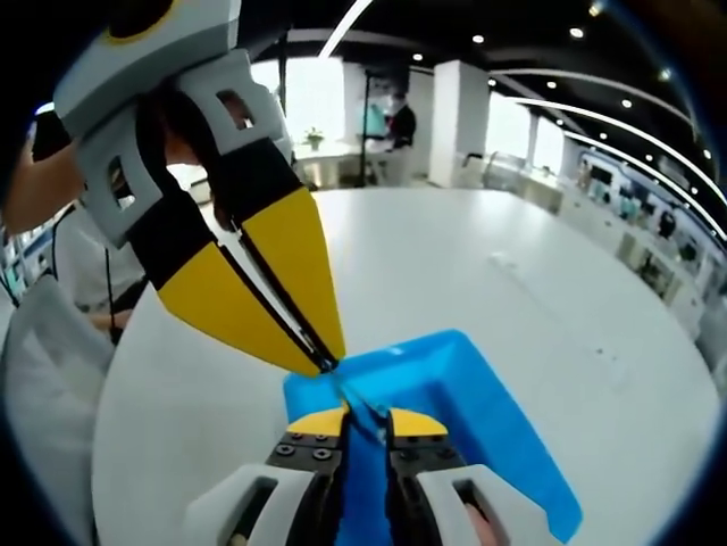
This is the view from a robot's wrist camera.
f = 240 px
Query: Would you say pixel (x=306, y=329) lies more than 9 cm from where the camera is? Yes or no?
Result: no
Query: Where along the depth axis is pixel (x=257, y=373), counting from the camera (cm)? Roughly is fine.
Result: about 20 cm
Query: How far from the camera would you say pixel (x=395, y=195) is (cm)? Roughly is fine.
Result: about 63 cm
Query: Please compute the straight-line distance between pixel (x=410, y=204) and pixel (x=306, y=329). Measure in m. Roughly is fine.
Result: about 0.57 m
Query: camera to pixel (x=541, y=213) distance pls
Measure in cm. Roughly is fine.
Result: about 67 cm
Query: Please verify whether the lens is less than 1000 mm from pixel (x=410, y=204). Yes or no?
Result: yes
